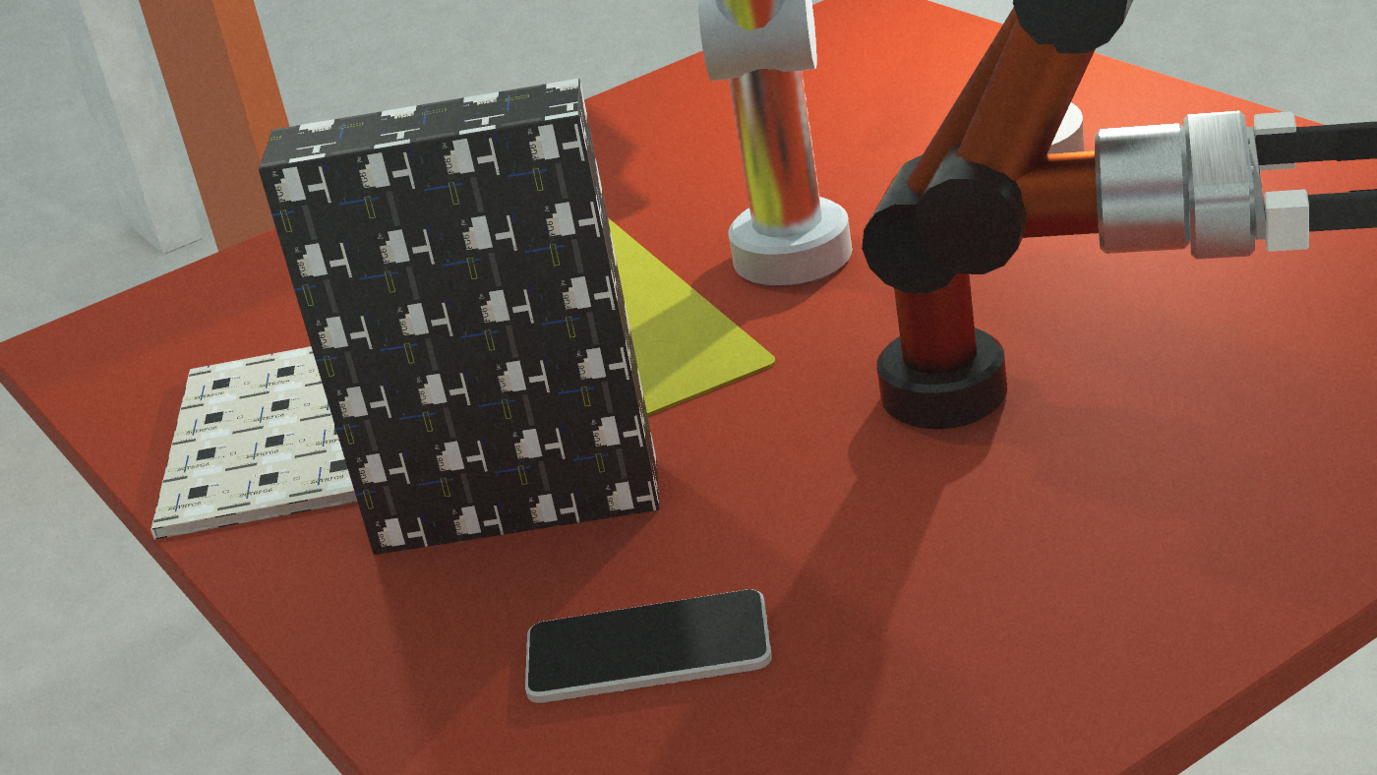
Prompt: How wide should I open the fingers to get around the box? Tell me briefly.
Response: Something like 19 cm.

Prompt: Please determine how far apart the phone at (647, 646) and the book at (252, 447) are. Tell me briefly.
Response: ~41 cm

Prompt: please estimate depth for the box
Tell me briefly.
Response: About 121 cm from the camera.

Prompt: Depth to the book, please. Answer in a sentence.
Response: I'd say 143 cm.

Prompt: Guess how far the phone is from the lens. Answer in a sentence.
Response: That's 116 cm.

